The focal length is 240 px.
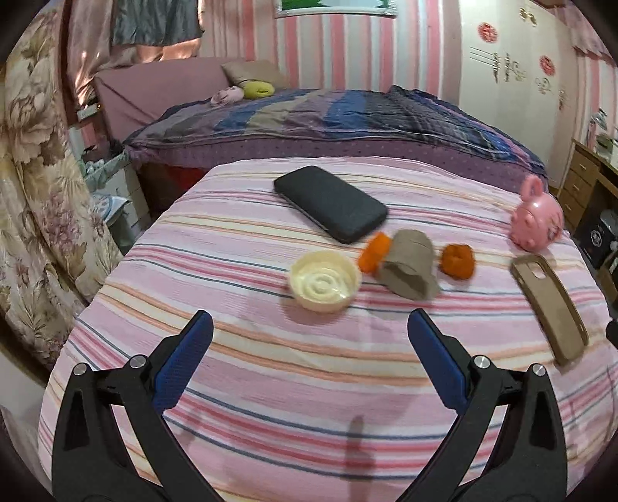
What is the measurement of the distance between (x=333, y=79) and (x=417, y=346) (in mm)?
2805

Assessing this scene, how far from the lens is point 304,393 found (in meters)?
0.136

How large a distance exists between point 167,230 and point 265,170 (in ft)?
0.616

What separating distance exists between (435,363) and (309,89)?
263.3 cm

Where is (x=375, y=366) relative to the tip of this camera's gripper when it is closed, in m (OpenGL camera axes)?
(0.047, -0.050, -0.018)

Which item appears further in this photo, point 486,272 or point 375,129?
point 375,129

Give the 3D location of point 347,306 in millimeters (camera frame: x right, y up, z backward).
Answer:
(32, -50, -191)

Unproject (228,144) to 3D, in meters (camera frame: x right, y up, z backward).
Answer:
(-0.318, 0.400, -0.849)

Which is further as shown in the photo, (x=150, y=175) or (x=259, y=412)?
(x=150, y=175)

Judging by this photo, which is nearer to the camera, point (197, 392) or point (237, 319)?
point (197, 392)

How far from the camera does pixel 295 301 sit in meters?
0.197

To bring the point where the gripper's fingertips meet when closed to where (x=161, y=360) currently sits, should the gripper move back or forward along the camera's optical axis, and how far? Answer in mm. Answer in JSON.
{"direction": "back", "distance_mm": 65}

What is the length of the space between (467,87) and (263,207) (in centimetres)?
221.2

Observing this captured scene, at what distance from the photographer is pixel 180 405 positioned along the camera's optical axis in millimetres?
122

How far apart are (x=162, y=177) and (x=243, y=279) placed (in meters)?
1.164

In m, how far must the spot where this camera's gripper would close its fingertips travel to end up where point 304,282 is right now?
0.072

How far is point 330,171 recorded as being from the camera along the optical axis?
1.167 feet

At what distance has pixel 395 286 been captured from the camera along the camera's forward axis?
0.620 ft

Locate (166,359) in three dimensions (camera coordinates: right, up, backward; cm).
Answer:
(-5.0, -4.0, -6.6)

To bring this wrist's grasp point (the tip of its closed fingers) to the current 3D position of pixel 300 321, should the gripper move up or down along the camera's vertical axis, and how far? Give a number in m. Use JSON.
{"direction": "down", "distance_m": 0.025}

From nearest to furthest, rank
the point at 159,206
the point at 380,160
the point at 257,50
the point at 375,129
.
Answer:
the point at 380,160 → the point at 375,129 → the point at 159,206 → the point at 257,50

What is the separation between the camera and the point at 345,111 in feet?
2.717

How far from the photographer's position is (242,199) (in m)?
0.318

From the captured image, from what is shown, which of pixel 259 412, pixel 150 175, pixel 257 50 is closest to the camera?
pixel 259 412

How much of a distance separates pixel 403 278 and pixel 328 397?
0.352 ft

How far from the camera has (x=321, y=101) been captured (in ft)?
3.352

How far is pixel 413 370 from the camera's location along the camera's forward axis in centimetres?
14.3
